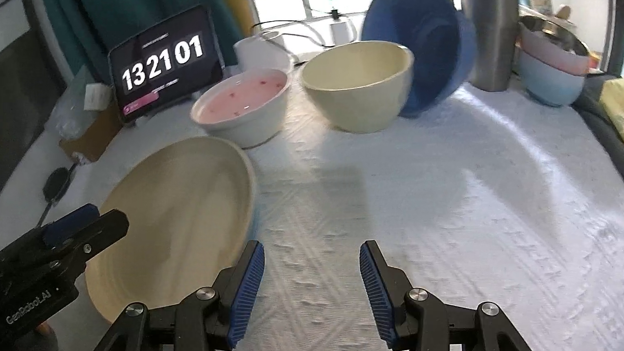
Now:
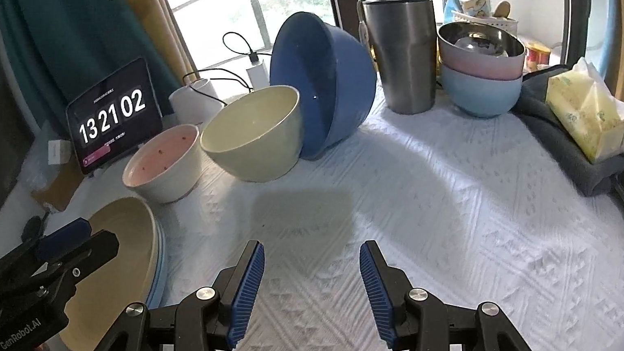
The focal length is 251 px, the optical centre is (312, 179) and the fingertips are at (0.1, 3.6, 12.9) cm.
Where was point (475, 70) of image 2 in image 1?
[552, 62]
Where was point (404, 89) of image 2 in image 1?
[488, 68]
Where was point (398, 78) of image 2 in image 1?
[484, 56]
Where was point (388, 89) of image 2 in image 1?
[474, 65]
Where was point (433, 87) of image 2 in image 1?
[510, 70]
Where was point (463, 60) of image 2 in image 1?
[543, 50]
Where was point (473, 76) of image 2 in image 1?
[551, 66]
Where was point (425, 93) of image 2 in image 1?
[504, 75]
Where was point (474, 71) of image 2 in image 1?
[552, 63]
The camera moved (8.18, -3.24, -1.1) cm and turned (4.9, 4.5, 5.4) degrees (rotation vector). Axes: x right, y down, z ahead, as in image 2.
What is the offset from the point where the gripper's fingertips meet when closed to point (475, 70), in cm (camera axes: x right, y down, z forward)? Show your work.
Same point in image 1: (552, 62)
Lens distortion: too large to triangulate
Estimated depth ≈ 21.2 cm
Right of the camera ≈ 17.7 cm
Down from the camera ≈ -11.9 cm
From the fingertips = (right, down, depth) − fingertips = (17.7, -11.9, 21.2) − (0.1, 3.6, 12.9) = (17.6, -15.5, 8.3) cm
Between the fingers? no
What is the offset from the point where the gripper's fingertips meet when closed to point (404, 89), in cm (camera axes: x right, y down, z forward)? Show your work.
Same point in image 1: (488, 68)
Lens distortion: too large to triangulate
Estimated depth ≈ 28.6 cm
Right of the camera ≈ 11.5 cm
Down from the camera ≈ -11.3 cm
From the fingertips = (right, down, depth) − fingertips = (11.5, -11.3, 28.6) − (0.1, 3.6, 12.9) = (11.4, -14.9, 15.7) cm
Between the fingers? no
